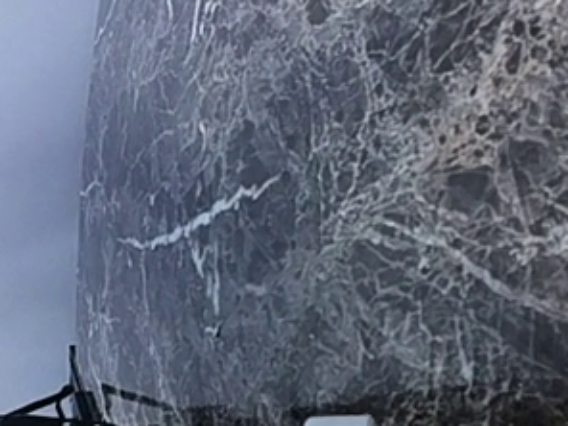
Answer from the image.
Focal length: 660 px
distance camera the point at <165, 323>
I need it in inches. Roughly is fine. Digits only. 13
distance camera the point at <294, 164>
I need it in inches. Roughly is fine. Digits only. 8
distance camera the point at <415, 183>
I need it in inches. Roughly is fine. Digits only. 5
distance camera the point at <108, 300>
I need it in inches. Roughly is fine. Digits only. 19
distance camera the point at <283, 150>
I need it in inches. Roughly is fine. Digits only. 8
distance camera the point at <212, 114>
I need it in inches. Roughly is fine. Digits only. 10
